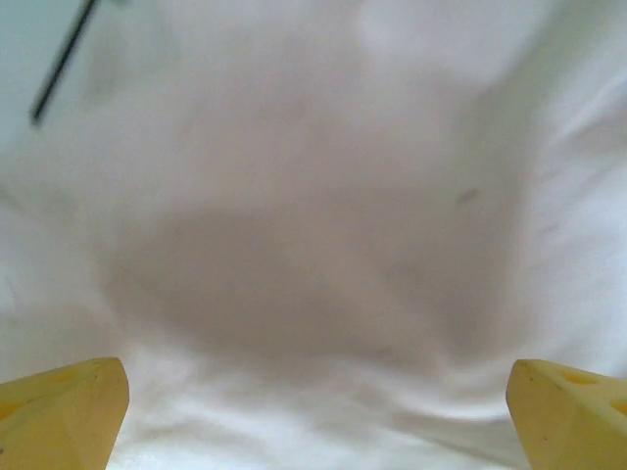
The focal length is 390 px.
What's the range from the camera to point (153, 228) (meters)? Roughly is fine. 0.12 meters
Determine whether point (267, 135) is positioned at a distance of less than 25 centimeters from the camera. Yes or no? yes
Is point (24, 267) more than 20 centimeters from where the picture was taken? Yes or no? no
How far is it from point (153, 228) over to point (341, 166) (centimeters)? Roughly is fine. 6 centimeters
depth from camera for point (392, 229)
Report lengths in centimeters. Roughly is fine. 12 centimeters
